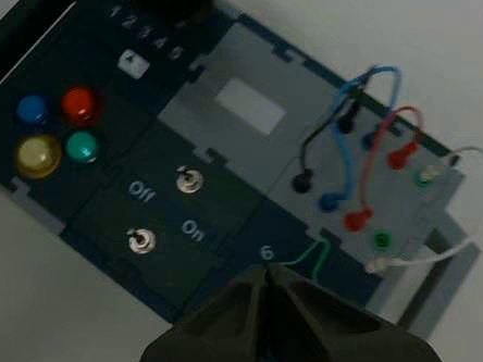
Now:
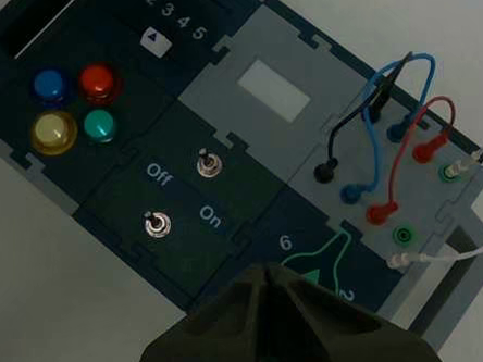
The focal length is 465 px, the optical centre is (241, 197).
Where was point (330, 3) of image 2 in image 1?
[305, 16]
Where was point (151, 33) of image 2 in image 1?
[129, 55]
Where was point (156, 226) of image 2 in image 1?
[140, 243]
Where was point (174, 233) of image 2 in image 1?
[158, 248]
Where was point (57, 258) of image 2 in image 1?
[48, 277]
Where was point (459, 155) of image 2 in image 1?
[432, 160]
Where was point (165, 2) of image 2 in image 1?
[142, 25]
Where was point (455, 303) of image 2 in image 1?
[434, 304]
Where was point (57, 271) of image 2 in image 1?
[48, 289]
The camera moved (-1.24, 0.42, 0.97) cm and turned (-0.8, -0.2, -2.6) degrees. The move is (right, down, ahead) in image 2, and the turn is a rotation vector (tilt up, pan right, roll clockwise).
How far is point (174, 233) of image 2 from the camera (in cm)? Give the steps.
Match in image 1: (158, 248)
Lens distortion: small
With the camera's turn undone = (158, 248) rotated by (0.8, 0.2, 2.6) degrees = (158, 238)
Disparity in x = 158 − 174 = -16 px
Pixels from centre = 158 − 241 = -83 px
Depth = (focal length × move right − pixels from centre × move ahead) / disparity = (465 × (-1.24) − (-83) × 0.97) / (-16) = (-576.6 − (-80.51)) / (-16) = -496.09 / (-16) = 31.0 cm
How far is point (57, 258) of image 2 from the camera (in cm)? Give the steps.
Match in image 1: (48, 277)
Lens distortion: small
With the camera's turn undone = (48, 277) rotated by (0.8, 0.2, 2.6) degrees = (47, 261)
Disparity in x = 47 − 57 = -10 px
Pixels from centre = 47 − 241 = -194 px
Depth = (focal length × move right − pixels from centre × move ahead) / disparity = (465 × (-1.24) − (-194) × 0.97) / (-10) = (-576.6 − (-188.18)) / (-10) = -388.42 / (-10) = 38.8 cm
